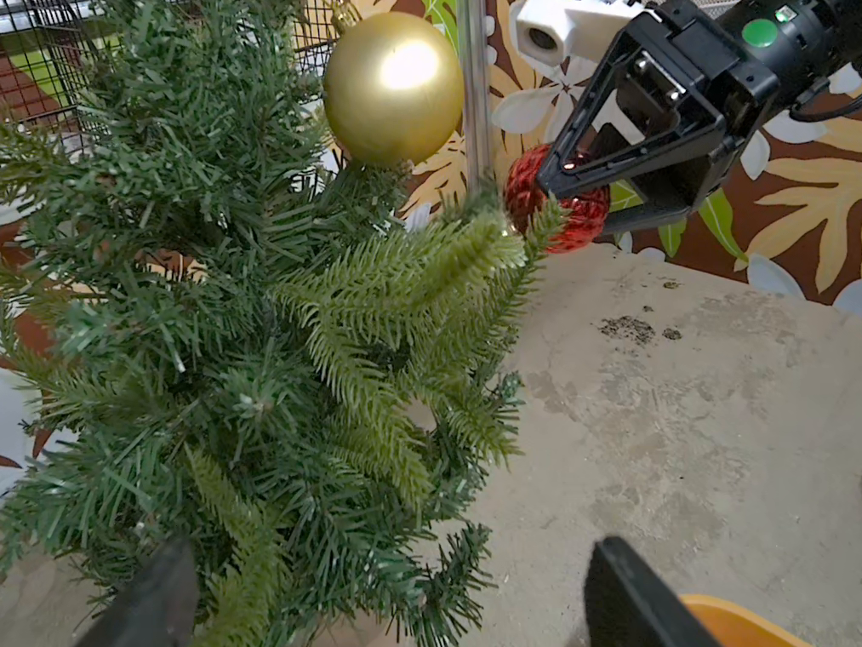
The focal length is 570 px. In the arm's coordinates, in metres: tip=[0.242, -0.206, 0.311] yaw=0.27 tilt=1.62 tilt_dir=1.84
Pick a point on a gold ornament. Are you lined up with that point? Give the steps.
Gold ornament: at (395, 92)
Where the gripper would land if lowered straight down: below the image
Offset right in the image ≈ 0.005 m
Offset up in the image ≈ 0.150 m
Image right, in the arm's axes = (cos(yaw), sin(yaw)) = (cos(0.27), sin(0.27)) = (0.964, 0.267)
Image up, in the arm's axes = (-sin(yaw), cos(yaw)) = (-0.267, 0.964)
Move = offset right × image right + offset up × image up = 0.005 × (0.964, 0.267) + 0.150 × (-0.267, 0.964) = (-0.035, 0.146) m
Target = tip + move = (0.242, -0.206) + (-0.035, 0.146) = (0.207, -0.060) m
Distance to move = √((-0.035)² + 0.146²) = 0.150 m
Lined up (within 0.02 m)? 0.150 ≥ 0.02, so no
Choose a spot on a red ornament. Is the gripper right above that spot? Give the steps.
Red ornament: at (588, 208)
Where the gripper would land if lowered straight down: below the image
Offset right in the image ≈ 0.096 m
Offset up in the image ≈ 0.208 m
Image right, in the arm's axes = (cos(yaw), sin(yaw)) = (cos(0.27), sin(0.27)) = (0.964, 0.267)
Image up, in the arm's axes = (-sin(yaw), cos(yaw)) = (-0.267, 0.964)
Move = offset right × image right + offset up × image up = 0.096 × (0.964, 0.267) + 0.208 × (-0.267, 0.964) = (0.037, 0.226) m
Target = tip + move = (0.242, -0.206) + (0.037, 0.226) = (0.279, 0.020) m
Distance to move = √(0.037² + 0.226²) = 0.229 m
Lined up (within 0.02 m)? 0.229 ≥ 0.02, so no
